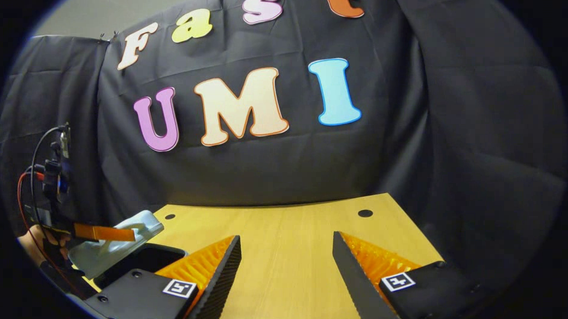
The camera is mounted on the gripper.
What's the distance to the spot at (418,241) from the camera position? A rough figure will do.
40 cm
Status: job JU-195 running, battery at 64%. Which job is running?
JU-195
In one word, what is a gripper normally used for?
Grasping
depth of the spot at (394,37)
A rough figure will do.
59 cm
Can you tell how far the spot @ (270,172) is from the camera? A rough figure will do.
76 cm
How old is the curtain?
I can't tell the curtain's age from a photo.
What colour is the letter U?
Purple
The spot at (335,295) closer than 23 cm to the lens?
no
